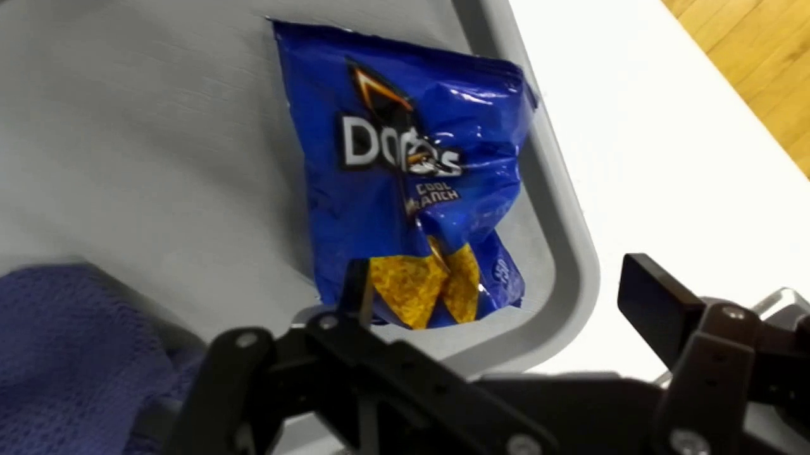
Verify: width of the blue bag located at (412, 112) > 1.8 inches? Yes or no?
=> yes
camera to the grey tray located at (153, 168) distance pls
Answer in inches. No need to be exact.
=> 9
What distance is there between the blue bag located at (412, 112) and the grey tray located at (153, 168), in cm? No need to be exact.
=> 14
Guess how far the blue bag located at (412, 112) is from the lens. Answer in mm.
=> 174
